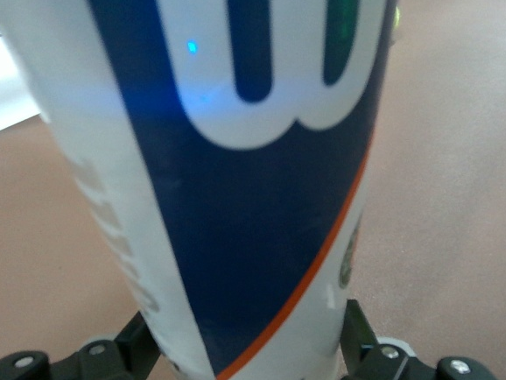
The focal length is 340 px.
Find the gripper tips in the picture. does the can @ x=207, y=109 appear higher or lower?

higher

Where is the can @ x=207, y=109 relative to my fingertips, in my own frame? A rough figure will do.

left: 0 cm; up: 9 cm; back: 10 cm

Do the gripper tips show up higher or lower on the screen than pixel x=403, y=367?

higher

